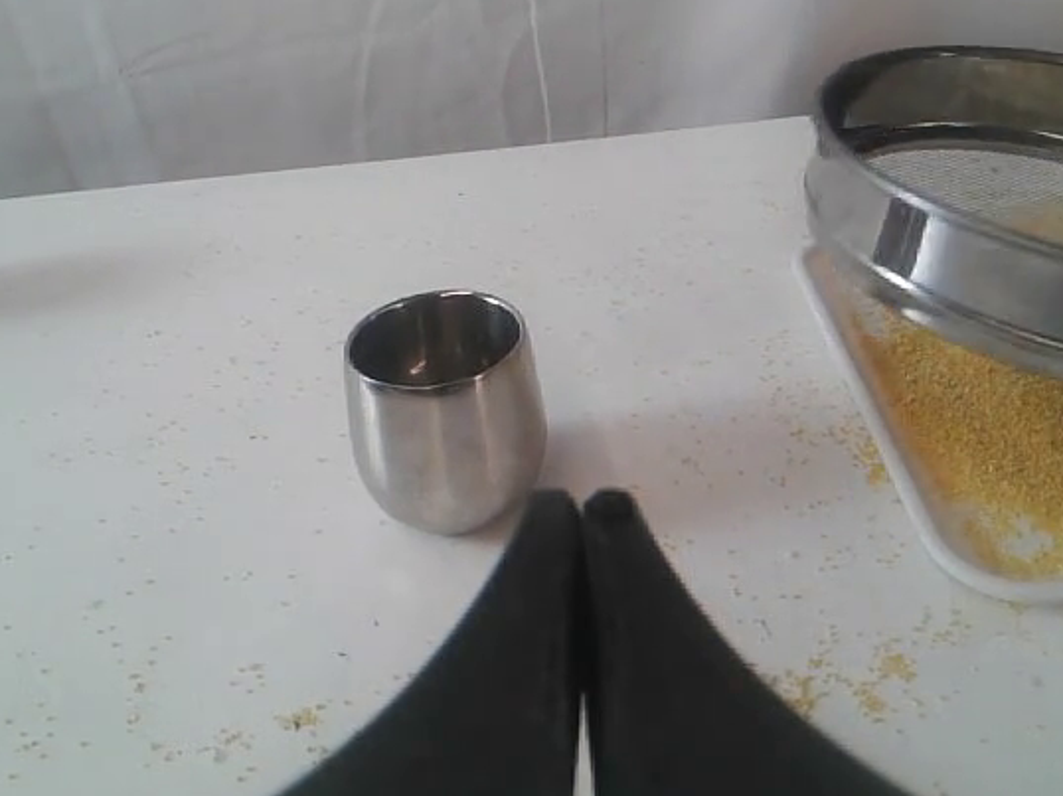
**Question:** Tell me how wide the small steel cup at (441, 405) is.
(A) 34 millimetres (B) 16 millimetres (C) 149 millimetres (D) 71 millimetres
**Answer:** D

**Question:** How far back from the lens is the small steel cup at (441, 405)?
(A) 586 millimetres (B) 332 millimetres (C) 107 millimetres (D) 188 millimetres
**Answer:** B

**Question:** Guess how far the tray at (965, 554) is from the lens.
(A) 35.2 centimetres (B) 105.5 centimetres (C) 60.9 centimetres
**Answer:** A

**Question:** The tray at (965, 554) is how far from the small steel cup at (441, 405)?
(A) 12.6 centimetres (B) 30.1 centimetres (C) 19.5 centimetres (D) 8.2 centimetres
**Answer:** C

